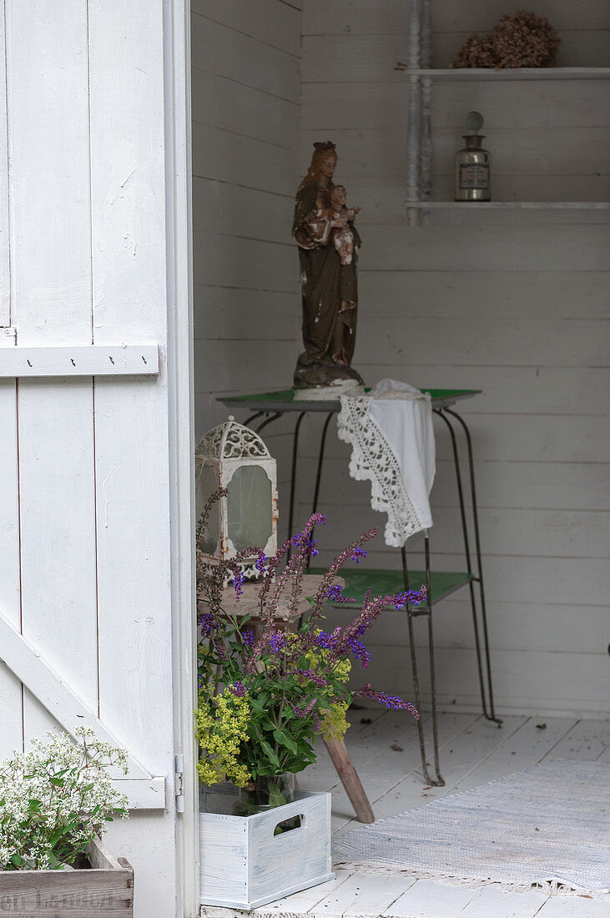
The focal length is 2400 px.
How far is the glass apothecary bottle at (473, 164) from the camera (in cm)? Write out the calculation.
Edges: (473, 134), (473, 202)
Real span ≈ 21.8 cm
Apparent span = 202 − 134 = 68 px
Distance = focal length × real span / apparent span = 2400 × 21.8 / 68 = 769.4 cm
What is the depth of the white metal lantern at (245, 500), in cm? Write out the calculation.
Edges: (230, 417), (230, 558)
Real span ≈ 33.5 cm
Apparent span = 558 − 417 = 141 px
Distance = focal length × real span / apparent span = 2400 × 33.5 / 141 = 570.2 cm
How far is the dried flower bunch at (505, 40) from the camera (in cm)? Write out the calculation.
Edges: (463, 44), (560, 44)
Real span ≈ 30.6 cm
Apparent span = 560 − 463 = 97 px
Distance = focal length × real span / apparent span = 2400 × 30.6 / 97 = 757.1 cm
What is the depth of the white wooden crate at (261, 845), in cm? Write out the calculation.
Edges: (200, 850), (331, 850)
Real span ≈ 26.0 cm
Apparent span = 331 − 200 = 131 px
Distance = focal length × real span / apparent span = 2400 × 26.0 / 131 = 476.3 cm
